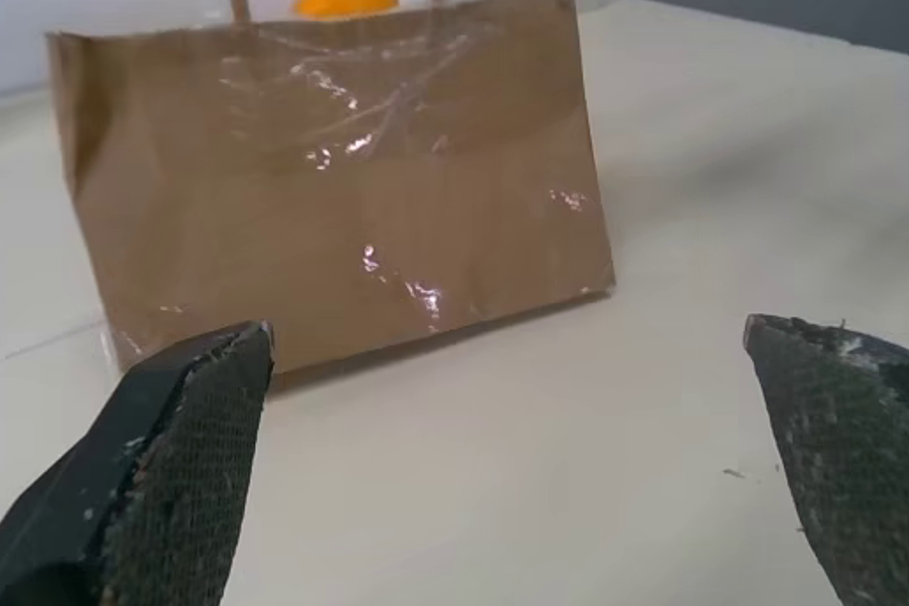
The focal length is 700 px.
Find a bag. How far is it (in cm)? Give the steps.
Location: (376, 182)
Edges: (62, 139), (579, 63)
Span in the image = sqrt((579 - 62)^2 + (139 - 63)^2) = 523 px
Real span ≈ 20.5 cm
Distance from the camera = focal length * real span / span in the image = 700 * 20.5 / 523 = 27.4 cm
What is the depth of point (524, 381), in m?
0.268
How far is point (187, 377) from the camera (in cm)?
7.5
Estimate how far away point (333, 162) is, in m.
0.270
